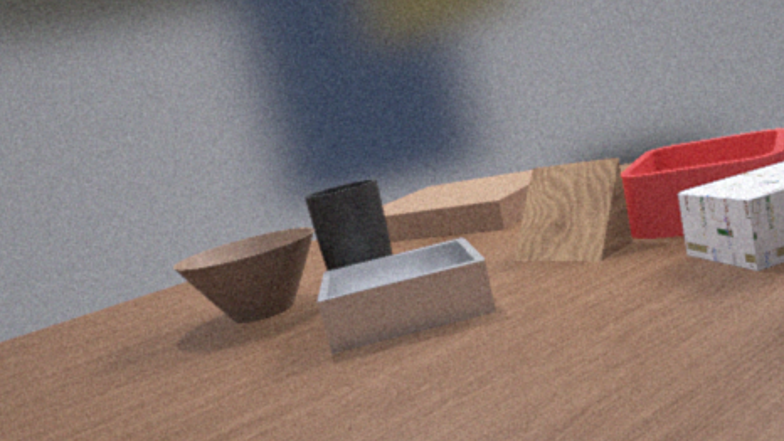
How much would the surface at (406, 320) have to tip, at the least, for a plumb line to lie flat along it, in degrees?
0

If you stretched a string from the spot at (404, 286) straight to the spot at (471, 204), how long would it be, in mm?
352

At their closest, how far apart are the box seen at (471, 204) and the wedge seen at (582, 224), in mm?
129

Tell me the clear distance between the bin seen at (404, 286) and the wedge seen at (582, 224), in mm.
65

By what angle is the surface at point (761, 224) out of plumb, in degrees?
0

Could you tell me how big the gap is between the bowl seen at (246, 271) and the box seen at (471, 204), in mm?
202

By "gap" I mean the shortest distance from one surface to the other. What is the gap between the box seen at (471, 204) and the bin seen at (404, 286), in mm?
217

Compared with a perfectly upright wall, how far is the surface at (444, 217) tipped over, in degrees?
1

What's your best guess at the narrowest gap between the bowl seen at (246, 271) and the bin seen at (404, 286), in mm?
54

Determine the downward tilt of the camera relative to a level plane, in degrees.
8

